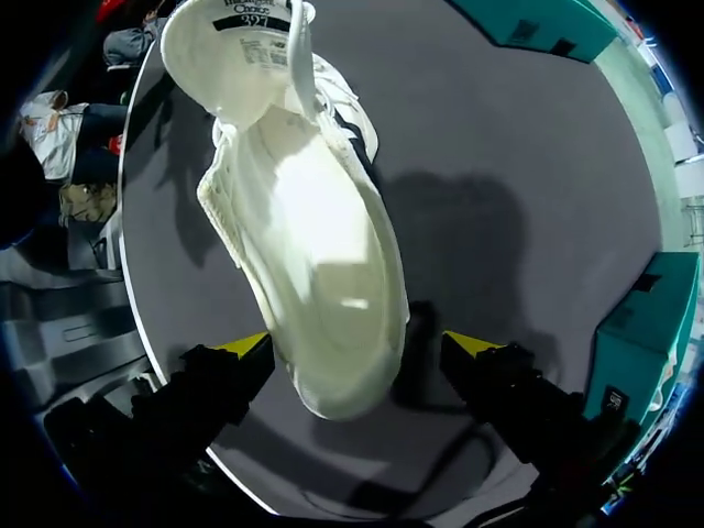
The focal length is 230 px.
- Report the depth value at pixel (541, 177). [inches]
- approximately 7 inches
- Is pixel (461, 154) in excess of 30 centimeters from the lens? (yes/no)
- no
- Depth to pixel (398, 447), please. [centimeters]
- approximately 20 centimeters
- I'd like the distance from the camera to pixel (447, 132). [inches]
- approximately 7 inches
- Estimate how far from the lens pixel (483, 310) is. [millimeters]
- approximately 186 millimeters
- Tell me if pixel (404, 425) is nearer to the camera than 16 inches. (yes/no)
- yes
